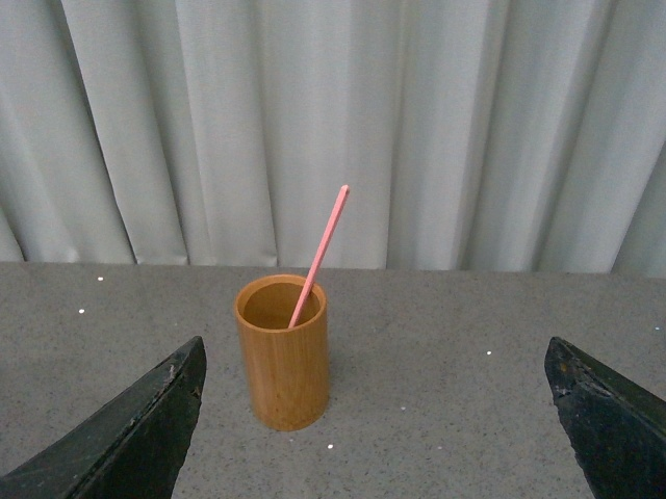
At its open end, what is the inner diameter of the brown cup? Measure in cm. 7.5
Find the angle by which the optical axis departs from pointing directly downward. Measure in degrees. 59
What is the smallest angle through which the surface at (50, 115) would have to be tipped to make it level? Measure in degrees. 90
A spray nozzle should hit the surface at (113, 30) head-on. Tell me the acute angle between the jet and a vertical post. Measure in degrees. 89
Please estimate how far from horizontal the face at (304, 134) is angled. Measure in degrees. 90
